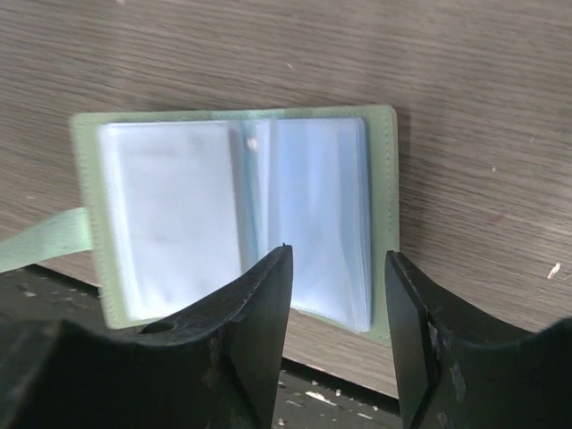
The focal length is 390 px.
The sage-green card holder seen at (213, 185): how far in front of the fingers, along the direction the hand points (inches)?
Approx. 1.6 inches
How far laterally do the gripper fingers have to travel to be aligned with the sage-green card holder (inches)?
2.2 inches left
